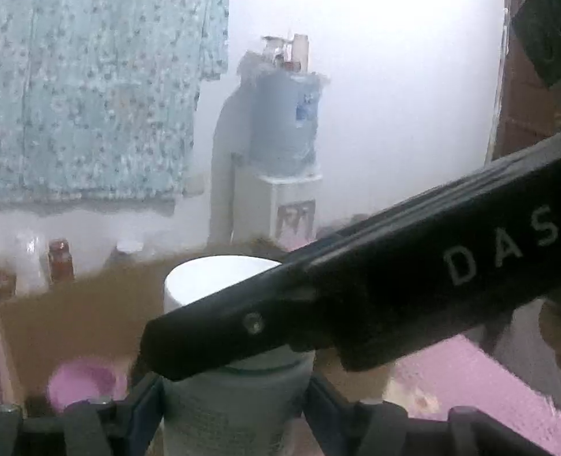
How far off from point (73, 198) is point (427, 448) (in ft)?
4.722

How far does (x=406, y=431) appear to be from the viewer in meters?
0.085

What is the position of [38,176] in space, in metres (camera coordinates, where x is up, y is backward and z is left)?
(0.181, -1.218, 0.758)

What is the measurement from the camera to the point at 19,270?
1.225m

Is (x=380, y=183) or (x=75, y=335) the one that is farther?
(x=380, y=183)

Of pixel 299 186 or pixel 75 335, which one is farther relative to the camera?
pixel 299 186

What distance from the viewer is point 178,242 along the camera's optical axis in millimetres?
1636

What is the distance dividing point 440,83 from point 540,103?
0.855 metres

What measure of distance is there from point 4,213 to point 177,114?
0.672m

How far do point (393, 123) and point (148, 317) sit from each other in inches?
76.45

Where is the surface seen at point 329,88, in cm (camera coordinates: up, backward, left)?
(60.6, -180.5, -22.0)

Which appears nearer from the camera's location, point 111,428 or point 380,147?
point 111,428

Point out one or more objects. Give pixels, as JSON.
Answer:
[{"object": "purple checked tablecloth", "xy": [490, 407]}, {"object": "white cap", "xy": [215, 279]}, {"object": "water dispenser", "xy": [282, 130]}]

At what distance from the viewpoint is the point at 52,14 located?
1075 mm

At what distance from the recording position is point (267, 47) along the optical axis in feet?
4.916

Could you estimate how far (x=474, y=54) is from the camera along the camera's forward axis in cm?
240.1

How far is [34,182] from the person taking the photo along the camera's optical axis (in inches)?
47.76

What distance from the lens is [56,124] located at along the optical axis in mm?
1205
